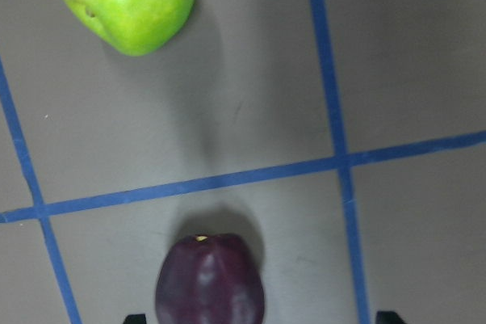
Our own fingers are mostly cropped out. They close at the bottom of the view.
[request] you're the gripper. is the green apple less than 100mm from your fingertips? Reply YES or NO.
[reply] NO.
